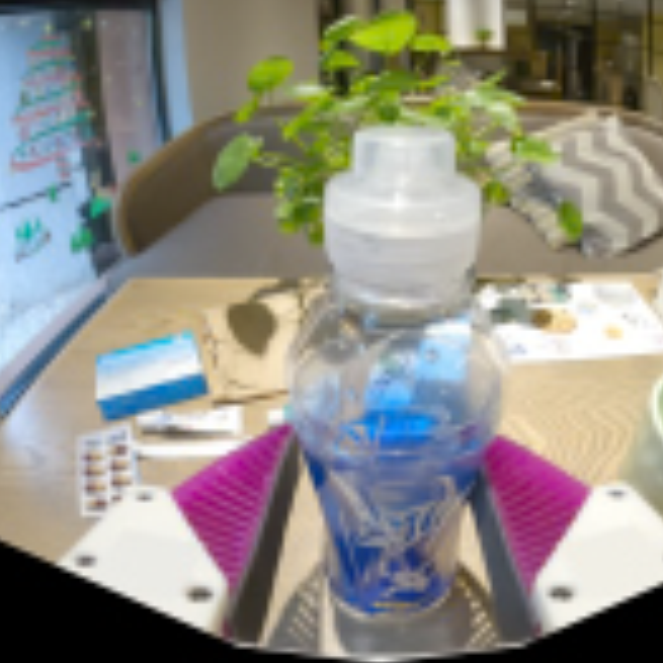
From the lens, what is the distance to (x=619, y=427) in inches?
11.51

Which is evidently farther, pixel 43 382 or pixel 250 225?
pixel 250 225

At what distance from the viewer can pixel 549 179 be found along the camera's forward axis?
1056 mm

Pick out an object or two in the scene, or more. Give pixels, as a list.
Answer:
- capped water bottle [402, 382]

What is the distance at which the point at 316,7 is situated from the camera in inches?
111.44

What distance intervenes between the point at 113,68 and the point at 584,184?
5.219 feet

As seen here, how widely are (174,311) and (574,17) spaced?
649.0cm

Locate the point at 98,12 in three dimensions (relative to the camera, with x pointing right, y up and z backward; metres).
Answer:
(-0.841, 1.009, -1.033)

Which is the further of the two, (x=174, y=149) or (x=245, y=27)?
(x=245, y=27)

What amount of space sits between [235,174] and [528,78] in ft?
17.841

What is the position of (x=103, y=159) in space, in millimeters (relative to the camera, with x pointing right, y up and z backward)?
(-801, 547, -1287)

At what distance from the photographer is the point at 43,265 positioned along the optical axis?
42.16 inches

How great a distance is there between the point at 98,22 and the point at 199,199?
0.755 m

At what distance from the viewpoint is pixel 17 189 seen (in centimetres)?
92.6

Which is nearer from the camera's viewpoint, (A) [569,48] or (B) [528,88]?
(B) [528,88]

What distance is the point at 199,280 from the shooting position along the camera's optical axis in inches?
22.59

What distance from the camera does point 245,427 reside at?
34.6cm

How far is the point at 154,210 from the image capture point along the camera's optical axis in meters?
1.179
